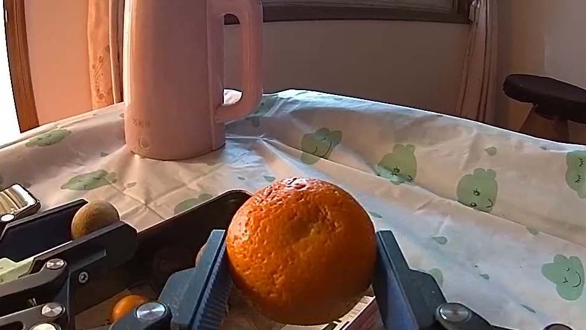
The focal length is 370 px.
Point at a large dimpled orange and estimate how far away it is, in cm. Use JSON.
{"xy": [299, 240], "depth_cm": 9.6}
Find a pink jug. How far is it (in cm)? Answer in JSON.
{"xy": [177, 114], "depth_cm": 42.5}
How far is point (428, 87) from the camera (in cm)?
199.4
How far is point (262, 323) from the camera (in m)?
0.219
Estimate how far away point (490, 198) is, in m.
0.341
